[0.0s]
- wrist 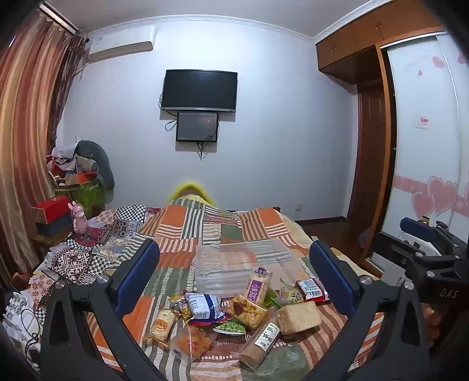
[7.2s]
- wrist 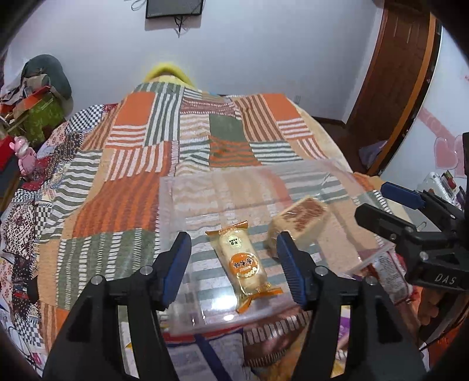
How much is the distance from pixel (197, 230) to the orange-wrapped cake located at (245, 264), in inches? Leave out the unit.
3.4

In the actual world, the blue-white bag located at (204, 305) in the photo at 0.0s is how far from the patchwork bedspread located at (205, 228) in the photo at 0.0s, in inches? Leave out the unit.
21.5

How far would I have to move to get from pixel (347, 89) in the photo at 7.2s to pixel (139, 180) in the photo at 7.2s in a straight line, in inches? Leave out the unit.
93.2

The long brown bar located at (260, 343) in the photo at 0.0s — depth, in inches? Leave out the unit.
8.1

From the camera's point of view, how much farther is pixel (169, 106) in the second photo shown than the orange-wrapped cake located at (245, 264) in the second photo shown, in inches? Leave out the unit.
13.2

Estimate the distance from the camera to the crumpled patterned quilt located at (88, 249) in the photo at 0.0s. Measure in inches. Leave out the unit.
24.5

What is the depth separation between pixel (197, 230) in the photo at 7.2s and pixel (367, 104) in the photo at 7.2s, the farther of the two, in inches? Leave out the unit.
50.5

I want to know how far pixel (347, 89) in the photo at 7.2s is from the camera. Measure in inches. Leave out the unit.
64.1

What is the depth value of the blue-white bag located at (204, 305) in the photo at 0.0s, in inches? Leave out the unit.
11.4

